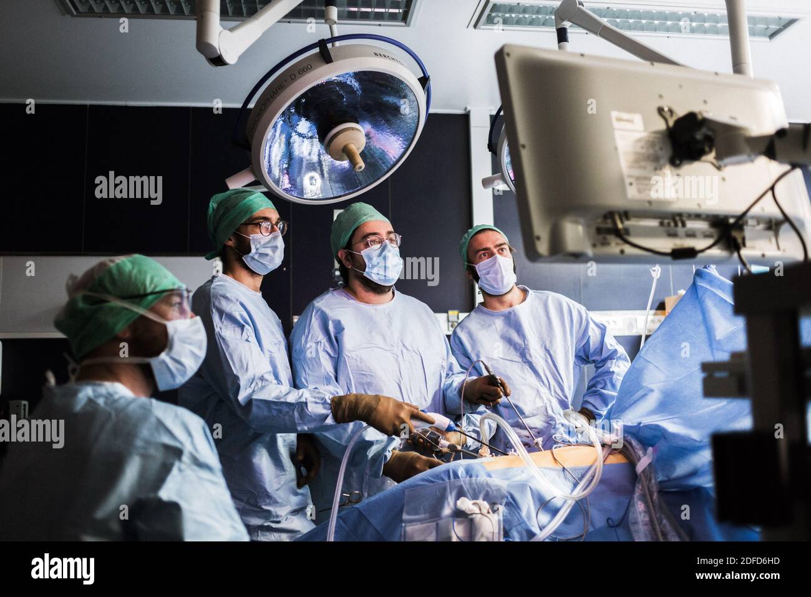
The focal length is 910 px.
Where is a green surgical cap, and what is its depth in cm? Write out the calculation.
Pixel: (107, 313)
Opposite edges: (63, 333), (161, 265)
Apparent span = sqrt((161 - 63)**2 + (333 - 265)**2) = 119 px
True span ~ 26.3 cm
Depth = focal length * true span / apparent span = 910 * 26.3 / 119 = 201.1 cm
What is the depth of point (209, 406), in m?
2.685
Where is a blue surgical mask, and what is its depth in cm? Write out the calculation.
Pixel: (174, 351)
Opposite edges: (88, 292), (203, 359)
Apparent span = sqrt((203 - 88)**2 + (359 - 292)**2) = 133 px
True span ~ 30.1 cm
Depth = focal length * true span / apparent span = 910 * 30.1 / 133 = 205.9 cm
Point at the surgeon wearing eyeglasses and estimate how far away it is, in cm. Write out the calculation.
Pixel: (262, 377)
Opposite edges: (228, 192), (294, 537)
Apparent span = sqrt((294 - 228)**2 + (537 - 192)**2) = 351 px
True span ~ 104.3 cm
Depth = focal length * true span / apparent span = 910 * 104.3 / 351 = 270.4 cm
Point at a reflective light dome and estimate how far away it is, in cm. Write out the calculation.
Pixel: (329, 113)
Opposite edges: (267, 176), (413, 93)
Apparent span = sqrt((413 - 267)**2 + (176 - 93)**2) = 168 px
True span ~ 46.4 cm
Depth = focal length * true span / apparent span = 910 * 46.4 / 168 = 251.3 cm
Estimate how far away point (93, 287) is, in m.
2.012
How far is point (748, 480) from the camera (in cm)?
199.4
